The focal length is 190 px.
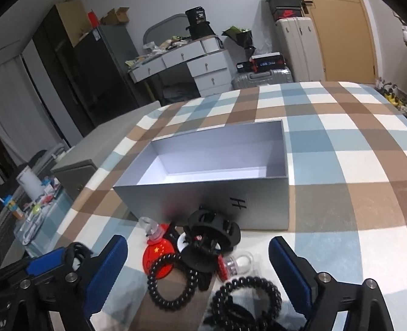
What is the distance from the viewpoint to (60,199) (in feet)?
2.202

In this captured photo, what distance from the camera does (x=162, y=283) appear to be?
149 mm

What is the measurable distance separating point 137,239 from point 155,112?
19.77 inches

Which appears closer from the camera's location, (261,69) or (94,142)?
(94,142)

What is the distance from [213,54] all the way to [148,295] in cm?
171.6

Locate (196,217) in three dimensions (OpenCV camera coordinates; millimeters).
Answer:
(-6, 43, 151)

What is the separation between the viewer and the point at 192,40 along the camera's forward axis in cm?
146.7

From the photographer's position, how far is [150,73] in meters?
1.670

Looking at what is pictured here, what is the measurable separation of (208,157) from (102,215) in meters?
0.203

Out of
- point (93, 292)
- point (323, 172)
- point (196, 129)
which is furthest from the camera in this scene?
point (196, 129)

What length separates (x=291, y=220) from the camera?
16.1 centimetres

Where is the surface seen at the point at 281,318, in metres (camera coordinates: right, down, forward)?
(0.058, 0.108, 0.092)

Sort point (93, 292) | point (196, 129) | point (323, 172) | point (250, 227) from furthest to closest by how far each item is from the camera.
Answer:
point (196, 129) → point (323, 172) → point (250, 227) → point (93, 292)

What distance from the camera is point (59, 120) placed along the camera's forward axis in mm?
2340

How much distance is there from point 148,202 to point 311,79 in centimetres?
165.4

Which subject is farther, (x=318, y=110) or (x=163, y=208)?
(x=318, y=110)

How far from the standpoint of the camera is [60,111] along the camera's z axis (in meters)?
2.232

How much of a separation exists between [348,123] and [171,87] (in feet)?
6.649

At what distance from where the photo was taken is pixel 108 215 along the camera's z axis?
26.9 cm

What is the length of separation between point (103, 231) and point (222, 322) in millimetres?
222

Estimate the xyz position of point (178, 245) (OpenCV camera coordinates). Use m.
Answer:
(-0.023, 0.073, 0.161)

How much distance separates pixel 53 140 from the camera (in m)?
2.485
